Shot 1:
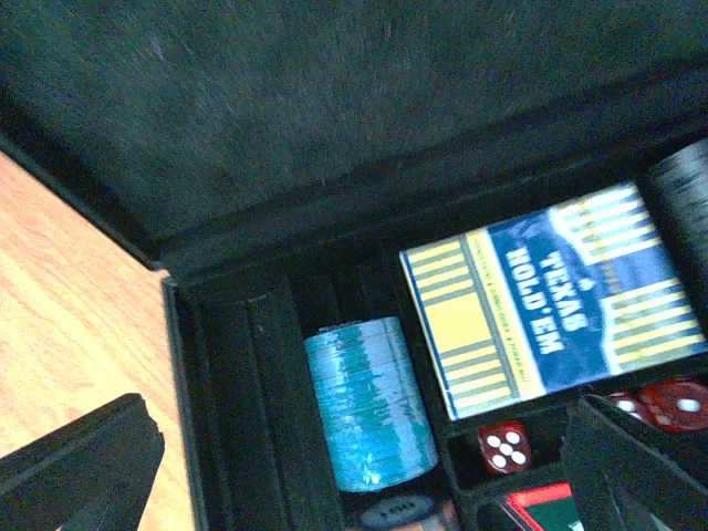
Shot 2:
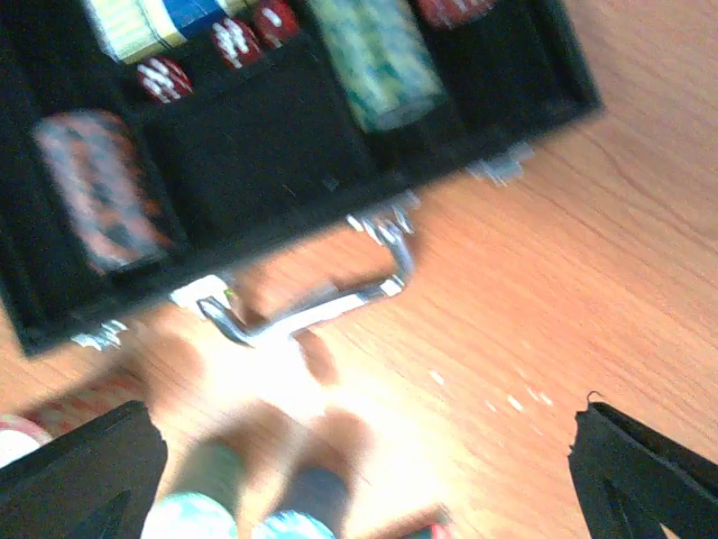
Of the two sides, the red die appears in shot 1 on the right.
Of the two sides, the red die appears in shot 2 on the left.
